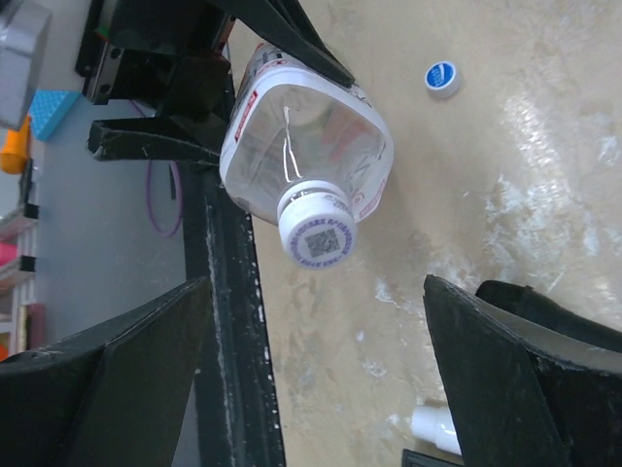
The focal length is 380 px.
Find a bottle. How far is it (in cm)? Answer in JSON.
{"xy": [307, 153], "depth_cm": 16.6}
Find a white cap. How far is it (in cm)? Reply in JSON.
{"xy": [316, 223], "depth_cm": 14.0}
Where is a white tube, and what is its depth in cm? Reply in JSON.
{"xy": [432, 423], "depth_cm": 29.2}
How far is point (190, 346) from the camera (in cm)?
12.6
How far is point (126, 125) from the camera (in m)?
0.210
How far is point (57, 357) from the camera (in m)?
0.072
